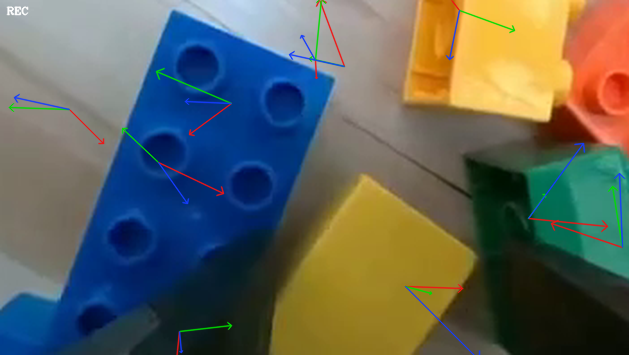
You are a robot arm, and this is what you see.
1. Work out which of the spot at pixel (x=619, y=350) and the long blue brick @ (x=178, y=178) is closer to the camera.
The spot at pixel (x=619, y=350)
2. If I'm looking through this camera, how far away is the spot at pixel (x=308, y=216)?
Approximately 5.2 inches
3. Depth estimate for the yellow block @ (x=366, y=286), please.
Approximately 4.4 inches
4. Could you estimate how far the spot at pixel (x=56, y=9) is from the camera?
Approximately 4.8 inches
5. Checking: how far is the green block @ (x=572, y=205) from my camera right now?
Approximately 4.1 inches
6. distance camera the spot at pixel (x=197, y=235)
Approximately 4.2 inches
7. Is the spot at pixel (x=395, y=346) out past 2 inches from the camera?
Yes
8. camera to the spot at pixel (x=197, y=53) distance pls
Approximately 4.0 inches
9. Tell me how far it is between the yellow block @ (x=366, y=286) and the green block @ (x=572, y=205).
Approximately 1.6 inches
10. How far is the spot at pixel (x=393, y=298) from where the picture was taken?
Approximately 4.5 inches
